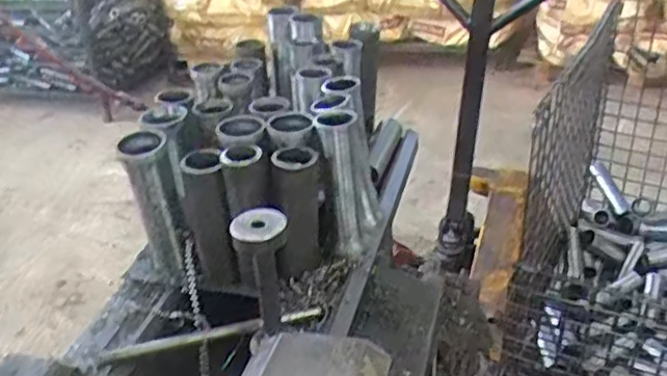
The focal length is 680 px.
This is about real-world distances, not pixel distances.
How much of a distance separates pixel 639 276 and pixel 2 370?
1519 millimetres

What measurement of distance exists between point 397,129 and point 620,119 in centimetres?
106.5

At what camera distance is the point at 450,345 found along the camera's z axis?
1119 millimetres

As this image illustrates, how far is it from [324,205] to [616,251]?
4.036 ft

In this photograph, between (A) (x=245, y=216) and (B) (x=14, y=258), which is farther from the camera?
(B) (x=14, y=258)

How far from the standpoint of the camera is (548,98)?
1258 mm

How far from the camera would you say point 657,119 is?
1.824 meters

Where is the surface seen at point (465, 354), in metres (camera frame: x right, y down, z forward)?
(0.219, 0.276, 1.119)

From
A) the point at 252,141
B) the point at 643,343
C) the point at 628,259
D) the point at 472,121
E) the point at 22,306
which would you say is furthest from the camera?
the point at 22,306

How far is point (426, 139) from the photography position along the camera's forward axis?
2803 mm

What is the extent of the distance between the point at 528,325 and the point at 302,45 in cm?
79.8

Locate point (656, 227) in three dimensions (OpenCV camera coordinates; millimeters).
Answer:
(862, 107, 1806)

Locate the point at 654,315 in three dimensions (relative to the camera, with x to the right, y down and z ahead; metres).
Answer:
(0.615, 0.244, 1.298)

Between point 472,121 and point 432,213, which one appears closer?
point 472,121

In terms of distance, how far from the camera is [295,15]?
1068 mm

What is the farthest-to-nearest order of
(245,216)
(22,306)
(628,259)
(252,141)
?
(22,306)
(628,259)
(252,141)
(245,216)

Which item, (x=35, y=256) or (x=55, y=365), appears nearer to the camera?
(x=55, y=365)

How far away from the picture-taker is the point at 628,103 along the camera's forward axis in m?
1.834

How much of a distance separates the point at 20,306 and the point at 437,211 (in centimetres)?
135.1

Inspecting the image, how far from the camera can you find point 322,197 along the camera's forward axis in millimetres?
801

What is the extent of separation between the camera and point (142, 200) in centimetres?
79.0

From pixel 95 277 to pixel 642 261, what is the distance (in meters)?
1.637

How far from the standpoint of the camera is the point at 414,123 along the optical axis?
9.094 feet
